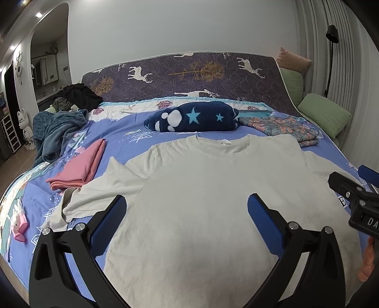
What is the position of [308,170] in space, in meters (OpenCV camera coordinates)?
(0.283, 0.039, 0.254)

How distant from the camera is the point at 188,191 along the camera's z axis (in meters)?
0.246

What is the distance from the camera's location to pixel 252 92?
0.997m

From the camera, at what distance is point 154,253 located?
15.8 centimetres

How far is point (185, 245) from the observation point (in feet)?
0.549

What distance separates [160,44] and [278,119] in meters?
1.207

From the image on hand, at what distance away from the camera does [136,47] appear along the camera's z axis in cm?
105.4

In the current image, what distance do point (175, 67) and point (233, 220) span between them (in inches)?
47.95

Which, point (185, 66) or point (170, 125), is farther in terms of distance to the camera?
point (185, 66)

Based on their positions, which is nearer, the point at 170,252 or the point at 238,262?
the point at 238,262

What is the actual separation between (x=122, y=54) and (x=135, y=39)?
19.6cm

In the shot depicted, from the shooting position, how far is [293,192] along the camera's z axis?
22.0cm

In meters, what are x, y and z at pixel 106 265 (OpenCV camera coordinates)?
(-0.114, 0.156, 0.135)

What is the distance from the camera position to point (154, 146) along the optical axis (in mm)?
362

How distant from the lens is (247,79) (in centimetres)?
102.7

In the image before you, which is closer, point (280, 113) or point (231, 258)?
point (231, 258)

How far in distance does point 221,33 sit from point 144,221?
1518mm
